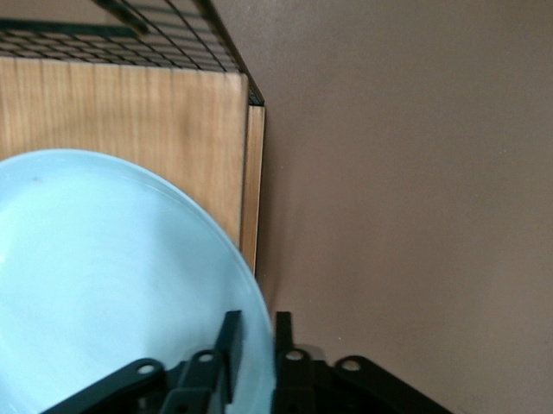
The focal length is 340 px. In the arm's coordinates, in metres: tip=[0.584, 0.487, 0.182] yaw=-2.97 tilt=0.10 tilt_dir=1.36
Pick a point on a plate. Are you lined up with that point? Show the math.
Plate: at (119, 273)
Going straight down, the gripper lands at: (256, 329)
Error right in the picture ~ -0.068 m
Error up in the picture ~ 0.027 m
Picture right, in the arm's axes = (cos(yaw), sin(yaw)) = (cos(-2.97), sin(-2.97)) = (-0.985, -0.171)
Picture up, in the arm's axes = (-sin(yaw), cos(yaw)) = (0.171, -0.985)
Move = error right * picture right + error up * picture up = -0.068 * (-0.985, -0.171) + 0.027 * (0.171, -0.985) = (0.072, -0.015) m
New position = tip + move = (0.584, 0.487) + (0.072, -0.015) = (0.656, 0.472) m
Length of the move = sqrt(0.072**2 + (-0.015)**2) = 0.074 m
Lined up (within 0.02 m)? 0.074 >= 0.02, so no
